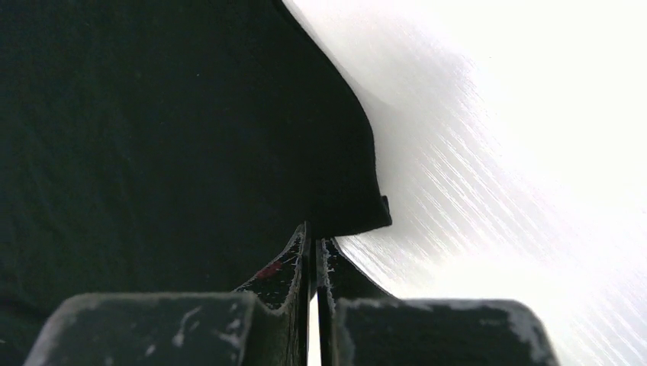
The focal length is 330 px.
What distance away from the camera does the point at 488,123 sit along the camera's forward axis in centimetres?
12.2

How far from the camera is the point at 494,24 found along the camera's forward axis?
0.11 metres

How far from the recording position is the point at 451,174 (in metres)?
0.13

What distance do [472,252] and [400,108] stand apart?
0.07m

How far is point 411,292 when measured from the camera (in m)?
0.15

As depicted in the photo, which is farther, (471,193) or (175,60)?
(175,60)

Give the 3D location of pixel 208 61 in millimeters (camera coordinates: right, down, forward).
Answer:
(-53, -57, 152)

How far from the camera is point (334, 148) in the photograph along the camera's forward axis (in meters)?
0.14

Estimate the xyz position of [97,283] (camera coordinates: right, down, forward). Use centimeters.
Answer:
(-16.1, 6.9, 23.1)

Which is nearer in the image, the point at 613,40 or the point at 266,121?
the point at 613,40

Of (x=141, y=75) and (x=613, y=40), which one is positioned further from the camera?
(x=141, y=75)

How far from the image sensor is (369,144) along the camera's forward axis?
0.14 metres

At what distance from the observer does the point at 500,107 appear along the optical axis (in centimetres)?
11.9

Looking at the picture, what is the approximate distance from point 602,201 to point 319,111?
0.366ft

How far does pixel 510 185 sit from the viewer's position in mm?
125

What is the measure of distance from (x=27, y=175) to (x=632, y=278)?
1.096 ft

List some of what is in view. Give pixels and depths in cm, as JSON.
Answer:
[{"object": "black t-shirt", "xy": [167, 137], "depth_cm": 17.3}]

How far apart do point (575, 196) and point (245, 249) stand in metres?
0.15
